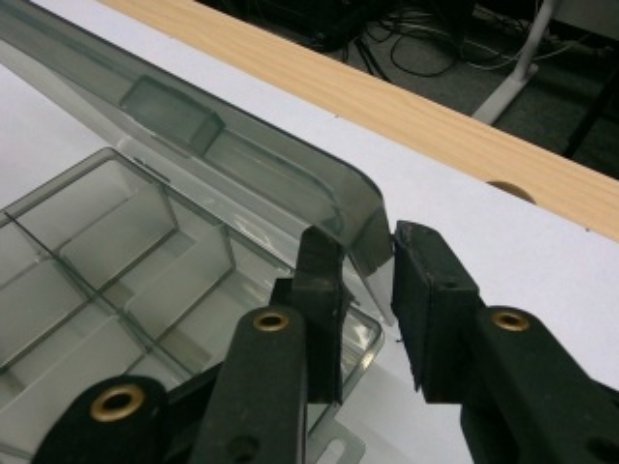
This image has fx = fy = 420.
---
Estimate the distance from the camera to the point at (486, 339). 63 millimeters
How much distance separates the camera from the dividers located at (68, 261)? 213 millimeters
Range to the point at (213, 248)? 222 millimeters
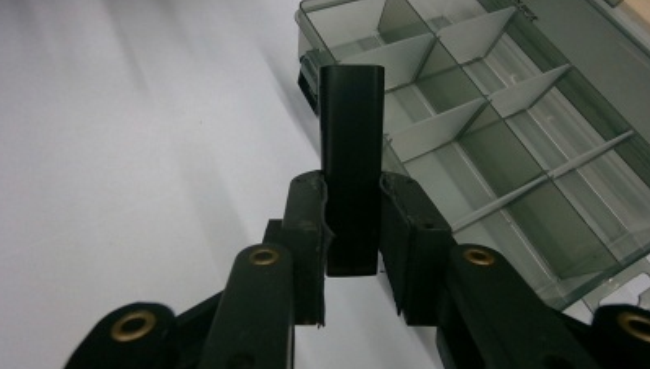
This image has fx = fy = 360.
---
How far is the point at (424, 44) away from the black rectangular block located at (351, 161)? 140 millimeters
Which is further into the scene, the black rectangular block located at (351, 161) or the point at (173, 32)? the point at (173, 32)
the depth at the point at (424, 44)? 202 millimeters
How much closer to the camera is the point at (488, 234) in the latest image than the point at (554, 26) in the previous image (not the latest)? 1340 millimeters
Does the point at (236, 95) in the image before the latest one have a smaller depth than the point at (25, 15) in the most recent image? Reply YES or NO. NO
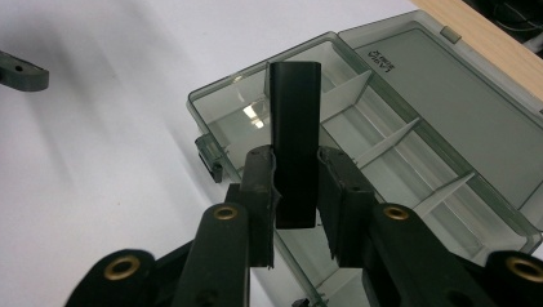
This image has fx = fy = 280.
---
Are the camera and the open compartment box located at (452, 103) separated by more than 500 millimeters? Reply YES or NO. NO
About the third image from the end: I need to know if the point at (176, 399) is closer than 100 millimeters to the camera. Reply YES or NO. YES
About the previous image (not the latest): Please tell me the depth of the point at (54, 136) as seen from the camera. 190 millimeters
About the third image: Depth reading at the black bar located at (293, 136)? 93 millimeters
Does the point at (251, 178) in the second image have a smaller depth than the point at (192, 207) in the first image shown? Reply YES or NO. YES
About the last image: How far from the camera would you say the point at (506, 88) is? 267 millimeters
